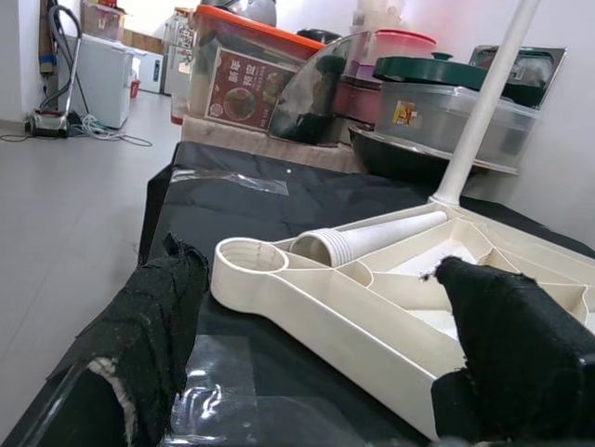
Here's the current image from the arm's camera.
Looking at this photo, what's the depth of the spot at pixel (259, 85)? approx. 41.8 inches
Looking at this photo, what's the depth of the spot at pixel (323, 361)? approx. 9.9 inches
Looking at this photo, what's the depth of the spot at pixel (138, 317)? approx. 2.6 inches
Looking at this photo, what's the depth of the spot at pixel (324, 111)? approx. 46.1 inches
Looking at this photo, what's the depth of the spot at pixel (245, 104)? approx. 42.4 inches
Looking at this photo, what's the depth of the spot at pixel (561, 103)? approx. 33.8 inches
